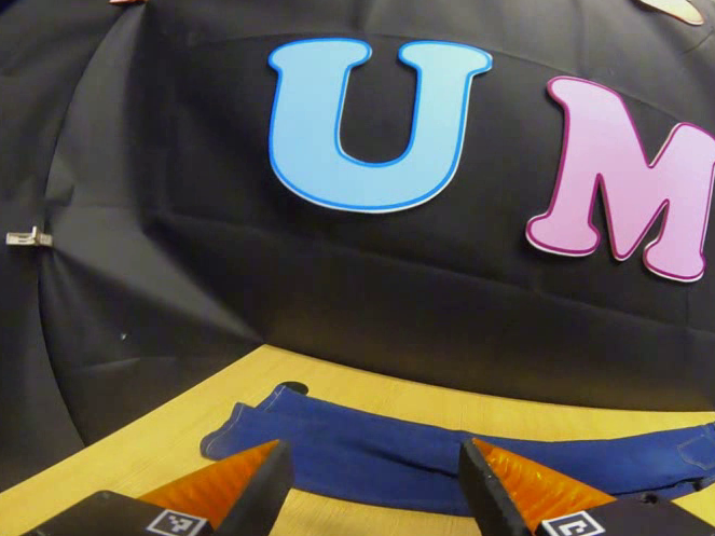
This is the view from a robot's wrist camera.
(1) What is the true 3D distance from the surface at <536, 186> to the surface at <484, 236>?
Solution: 11.4 centimeters
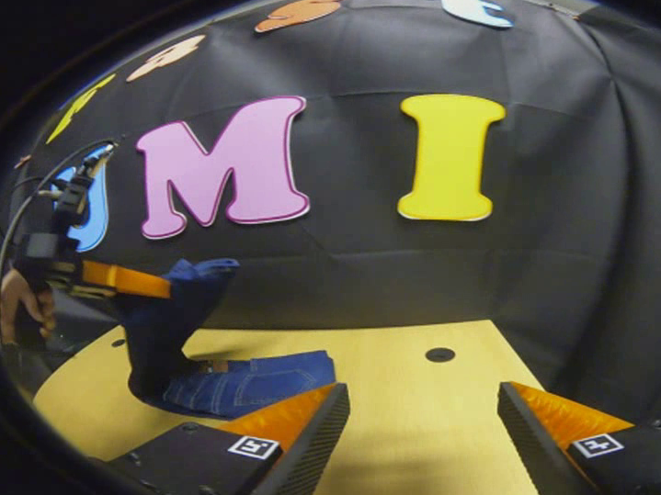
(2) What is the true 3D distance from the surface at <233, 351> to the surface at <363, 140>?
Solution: 51.0 centimeters
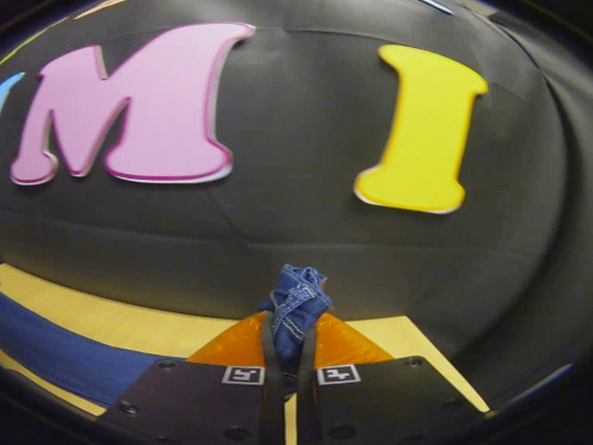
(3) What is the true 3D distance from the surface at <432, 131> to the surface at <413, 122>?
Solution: 3.6 centimeters
